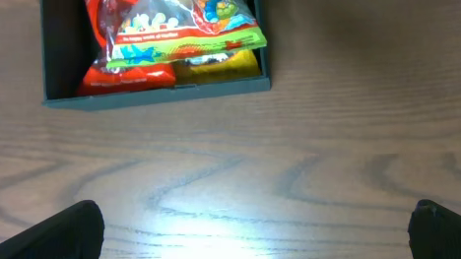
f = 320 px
Query: What lateral offset separates the box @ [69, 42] from the gripper's fingertips?
Result: left: 18.4 cm
Query: Figure out whether the Haribo bag @ [189, 21] lies left or right of the hand.
Result: left
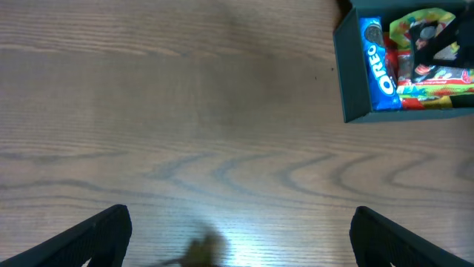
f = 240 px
Query: What lateral offset separates the box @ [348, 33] from the gripper's fingertips?
Result: right: 19.4 cm
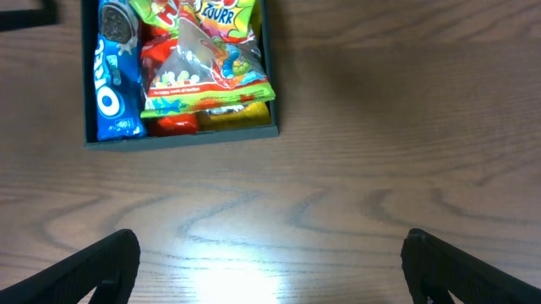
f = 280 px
Query: What lateral offset separates the box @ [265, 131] from the gripper's fingertips?
Result: left: 0.4 cm
